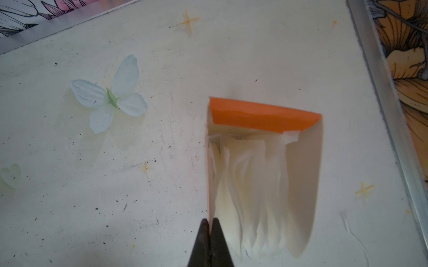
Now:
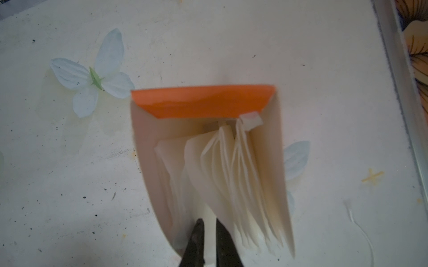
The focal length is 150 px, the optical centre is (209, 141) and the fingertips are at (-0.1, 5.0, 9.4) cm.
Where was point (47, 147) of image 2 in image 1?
[63, 160]
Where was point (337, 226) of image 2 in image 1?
[334, 235]
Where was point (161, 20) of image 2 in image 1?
[173, 48]
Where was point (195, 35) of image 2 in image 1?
[203, 61]
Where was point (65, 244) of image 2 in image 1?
[76, 254]
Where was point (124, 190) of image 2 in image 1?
[135, 202]
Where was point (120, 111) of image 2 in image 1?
[134, 127]
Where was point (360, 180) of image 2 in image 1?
[353, 192]
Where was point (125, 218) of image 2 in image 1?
[135, 229]
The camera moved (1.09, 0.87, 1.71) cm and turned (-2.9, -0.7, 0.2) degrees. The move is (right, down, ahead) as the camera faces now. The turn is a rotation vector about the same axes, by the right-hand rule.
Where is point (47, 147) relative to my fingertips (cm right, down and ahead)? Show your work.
Match in image 1: (63, 160)
Lens distortion: small
Corrected for the turn = (63, 160) rotated by (2.9, 0.7, -0.2) degrees = (67, 153)
Parallax in x = 67 - 47 = 20 px
Pixels from centre = 67 - 209 = -142 px
Depth = (focal length * move right - pixels from centre * move ahead) / parallax = (150 * 1.09 - (-142) * 1.71) / 20 = (163.5 - (-242.82)) / 20 = 406.32 / 20 = 20.3 cm
Right of the camera = (x - centre x) * depth / focal length = (47 - 209) * 20.3 / 150 = -21.9 cm
Down from the camera = (y - centre y) * depth / focal length = (147 - 141) * 20.3 / 150 = 0.8 cm
Offset = (right, down, depth) - fingertips = (-21.9, 0.8, 20.3) - (-0.1, 5.0, 9.4) = (-21.8, -4.2, 10.9) cm
Between the fingers? no
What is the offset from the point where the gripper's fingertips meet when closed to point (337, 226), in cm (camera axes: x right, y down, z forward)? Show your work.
Match in image 1: (334, 235)
Lens distortion: small
Corrected for the turn = (334, 235) rotated by (2.9, 0.7, -0.2) degrees = (334, 225)
Parallax in x = 334 - 337 = -3 px, too small to triangulate
Depth by eye: about 17.5 cm
Right of the camera: about 14.9 cm
Down from the camera: about 9.3 cm
Offset = (right, down, depth) - fingertips = (14.9, 9.3, 17.5) - (-0.1, 5.0, 9.4) = (15.0, 4.3, 8.1) cm
Between the fingers? no
